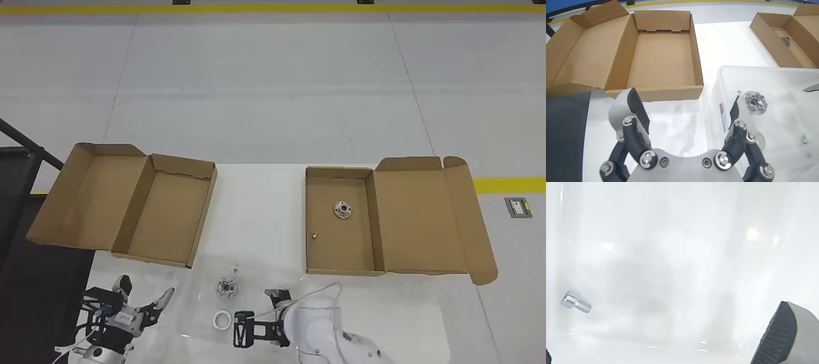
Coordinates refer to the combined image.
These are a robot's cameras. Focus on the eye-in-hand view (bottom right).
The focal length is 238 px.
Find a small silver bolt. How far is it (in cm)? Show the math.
Position in the image: (576, 302)
Opposite edges: (563, 296), (590, 311)
Apparent span = sqrt((590 - 563)^2 + (311 - 296)^2) = 31 px
Actual span: about 2.4 cm
Distance = focal length * actual span / apparent span = 238 * 2.4 / 31 = 18.4 cm
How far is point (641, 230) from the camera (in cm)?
17.6
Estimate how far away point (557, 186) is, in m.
0.159
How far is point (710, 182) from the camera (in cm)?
16.9
